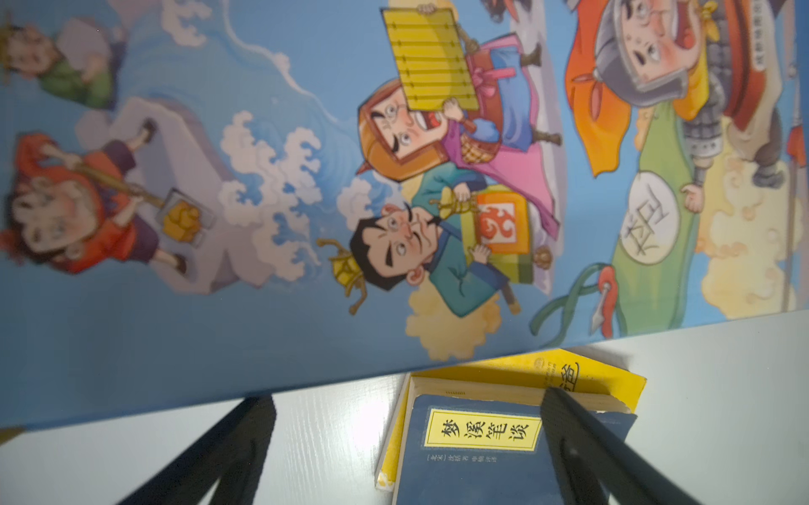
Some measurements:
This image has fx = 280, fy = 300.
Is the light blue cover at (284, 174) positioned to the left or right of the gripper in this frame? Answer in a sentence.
Relative to the gripper, the light blue cover at (284, 174) is on the left.

